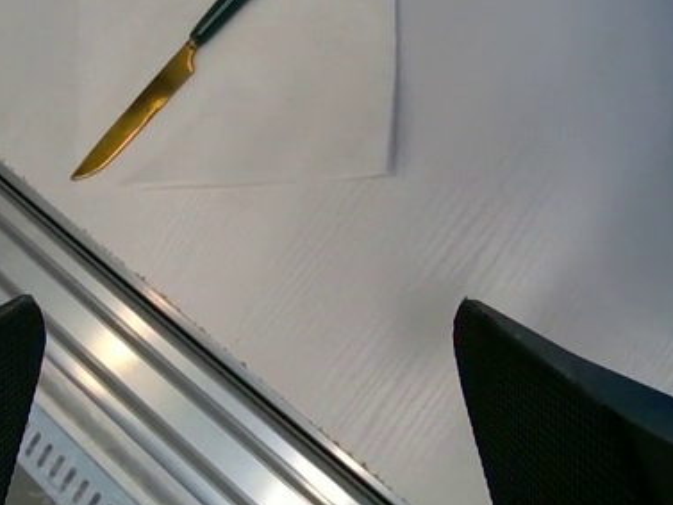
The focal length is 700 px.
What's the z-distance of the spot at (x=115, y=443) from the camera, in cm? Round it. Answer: about 41 centimeters
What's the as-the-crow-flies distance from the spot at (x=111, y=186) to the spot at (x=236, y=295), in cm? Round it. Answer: about 11 centimeters
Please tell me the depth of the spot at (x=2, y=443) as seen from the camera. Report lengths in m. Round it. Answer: about 0.12 meters
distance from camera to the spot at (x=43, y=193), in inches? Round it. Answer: about 17 inches
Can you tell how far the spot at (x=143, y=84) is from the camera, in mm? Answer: about 412 millimeters
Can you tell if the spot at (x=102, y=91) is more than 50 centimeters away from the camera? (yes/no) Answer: no
